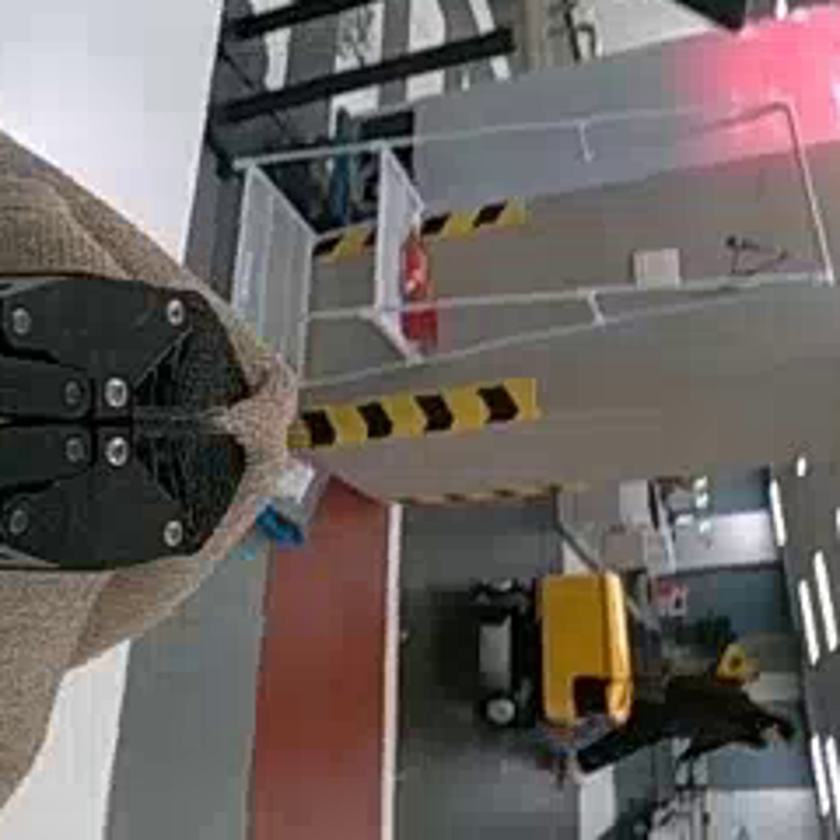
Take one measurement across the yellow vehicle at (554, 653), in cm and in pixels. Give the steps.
True size ≈ 72.0 cm
Edge pixels: (548, 580), (561, 726)
Apparent size = sqrt((561 - 548)^2 + (726 - 580)^2) = 147 px
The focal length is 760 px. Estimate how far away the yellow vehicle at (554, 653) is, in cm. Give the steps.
Distance from the camera = focal length * true size / apparent size = 760 * 72.0 / 147 = 372.2 cm
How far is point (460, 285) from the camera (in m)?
2.33
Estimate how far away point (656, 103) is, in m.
2.43
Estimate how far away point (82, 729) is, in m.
0.49
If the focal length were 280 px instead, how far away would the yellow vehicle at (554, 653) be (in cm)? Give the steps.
Distance from the camera = focal length * true size / apparent size = 280 * 72.0 / 147 = 137.1 cm
